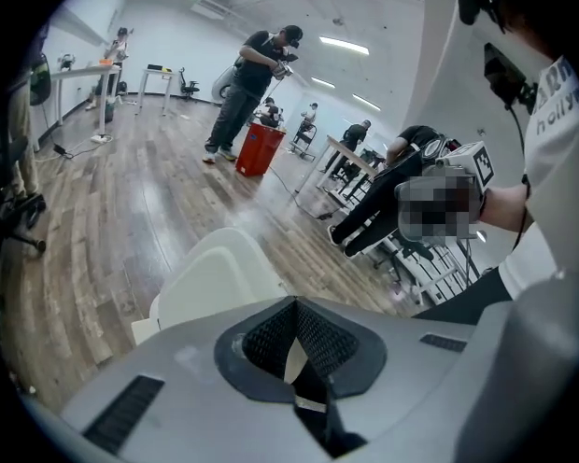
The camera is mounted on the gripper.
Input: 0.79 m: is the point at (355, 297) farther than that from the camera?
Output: Yes
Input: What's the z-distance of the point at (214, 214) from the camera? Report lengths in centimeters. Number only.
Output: 89.1
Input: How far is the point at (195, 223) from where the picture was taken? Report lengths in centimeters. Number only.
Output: 77.0
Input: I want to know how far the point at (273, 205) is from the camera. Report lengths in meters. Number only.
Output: 1.297
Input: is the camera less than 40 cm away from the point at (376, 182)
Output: No
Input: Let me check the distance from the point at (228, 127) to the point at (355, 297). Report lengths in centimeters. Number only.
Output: 194.9
